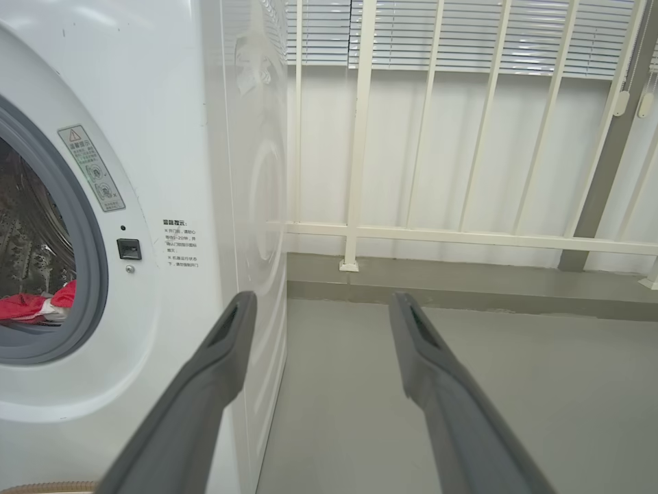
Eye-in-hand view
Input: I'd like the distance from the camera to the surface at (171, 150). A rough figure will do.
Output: 29 centimetres
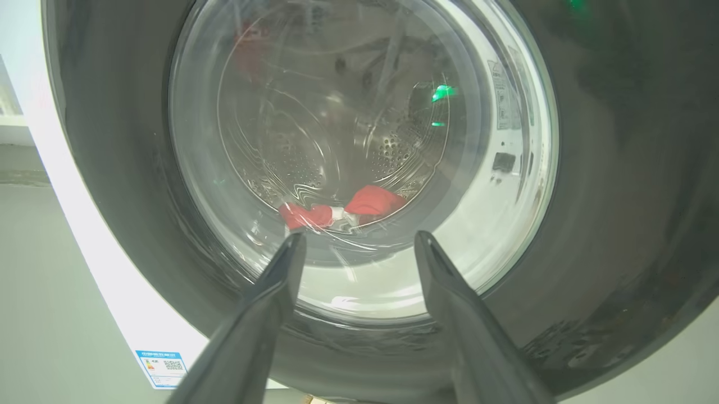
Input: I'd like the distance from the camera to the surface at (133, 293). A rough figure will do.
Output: 34 centimetres
